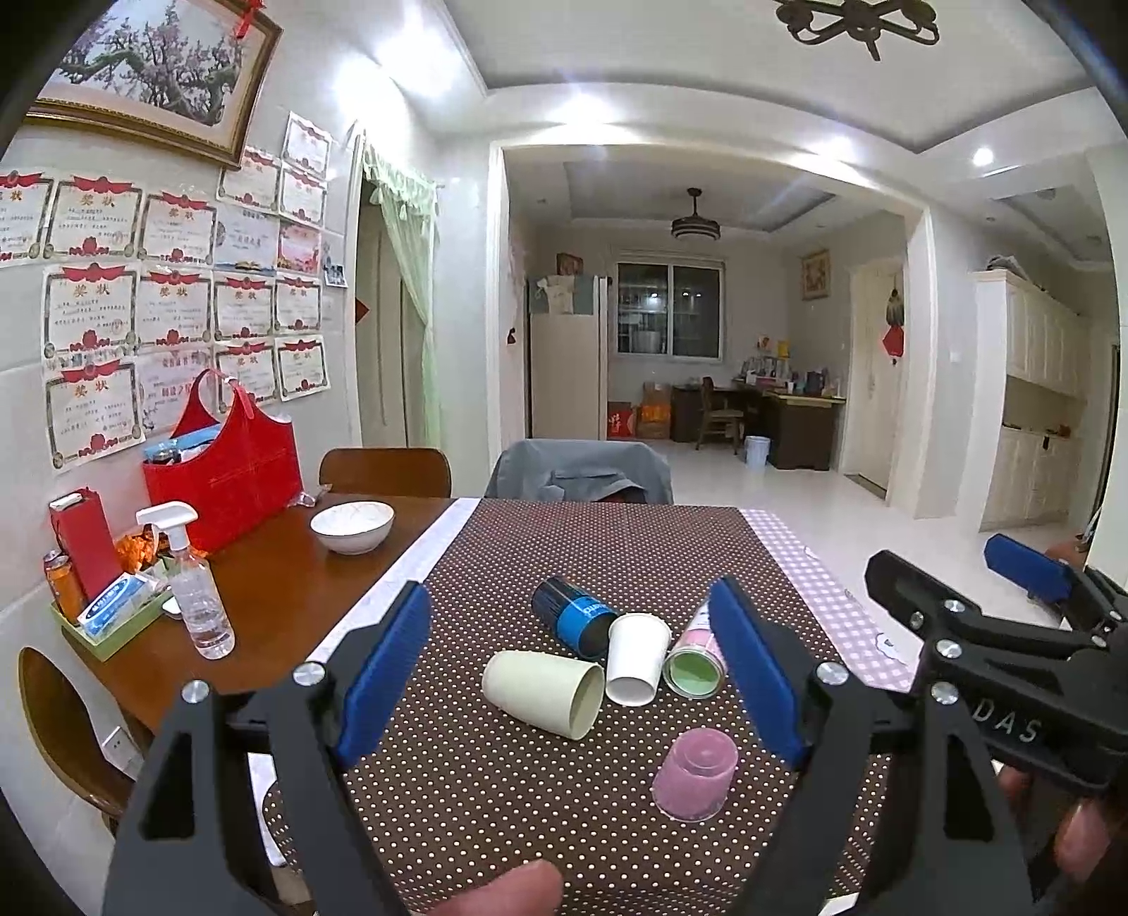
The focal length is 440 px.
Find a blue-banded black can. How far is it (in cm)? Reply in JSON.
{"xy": [573, 619], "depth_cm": 48.2}
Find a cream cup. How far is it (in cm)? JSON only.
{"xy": [543, 692], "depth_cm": 35.3}
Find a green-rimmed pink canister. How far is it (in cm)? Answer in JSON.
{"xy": [695, 659], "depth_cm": 42.0}
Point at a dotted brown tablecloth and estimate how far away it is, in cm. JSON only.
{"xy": [494, 790], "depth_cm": 30.0}
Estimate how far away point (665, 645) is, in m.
0.44
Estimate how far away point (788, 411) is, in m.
3.75
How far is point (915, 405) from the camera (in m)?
2.50
